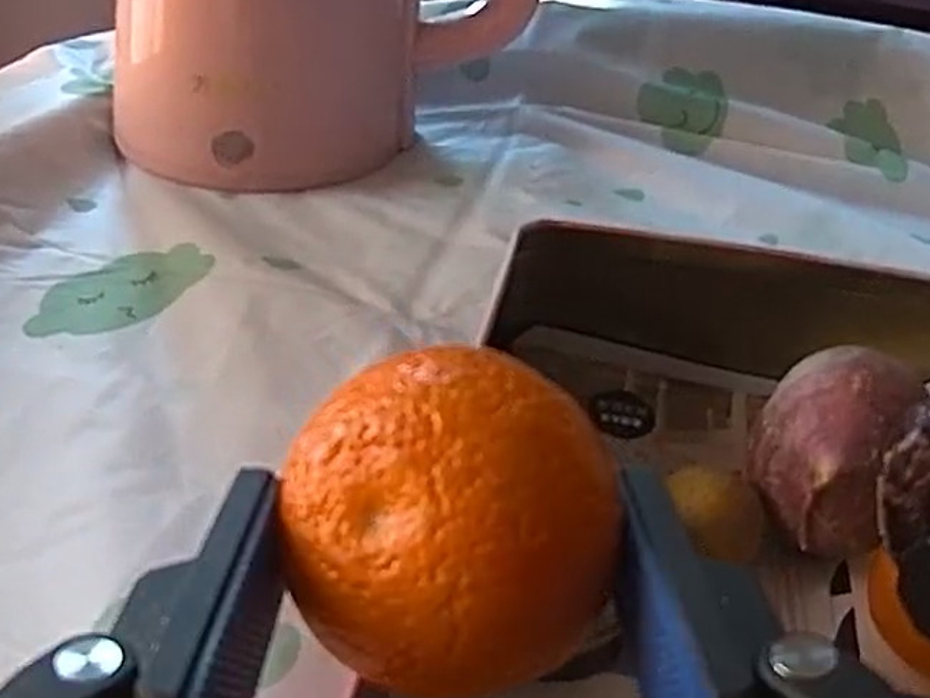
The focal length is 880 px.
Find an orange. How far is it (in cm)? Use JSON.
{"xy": [450, 509], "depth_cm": 9.7}
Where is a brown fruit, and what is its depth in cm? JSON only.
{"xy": [824, 432], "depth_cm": 17.4}
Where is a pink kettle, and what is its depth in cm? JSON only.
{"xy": [274, 37], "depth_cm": 33.6}
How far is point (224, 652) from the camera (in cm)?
8.3
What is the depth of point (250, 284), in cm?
28.7
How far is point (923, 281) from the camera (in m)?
0.22
